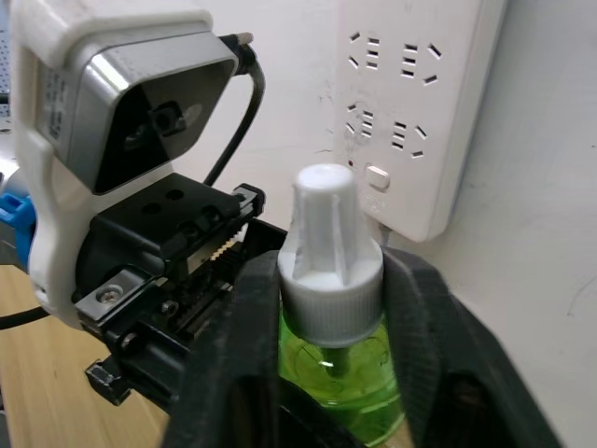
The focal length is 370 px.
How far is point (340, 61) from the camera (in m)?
0.21
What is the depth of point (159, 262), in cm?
11.2
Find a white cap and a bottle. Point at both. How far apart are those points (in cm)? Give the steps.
White cap: pixel (330, 260), depth ≈ 8.4 cm
Bottle: pixel (334, 344), depth ≈ 9.0 cm
Offset across the image ≈ 2.1 cm
Depth offset = 9.0 − 8.4 = 0.6 cm
Total distance = √(offset across the image² + depth offset²) = √(2.1² + 0.6²) = 2.2 cm
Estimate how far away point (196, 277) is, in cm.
12.8
